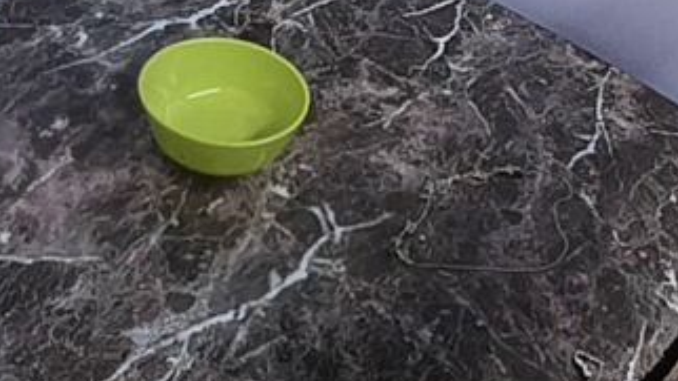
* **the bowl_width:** 11.0cm
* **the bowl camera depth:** 52.2cm
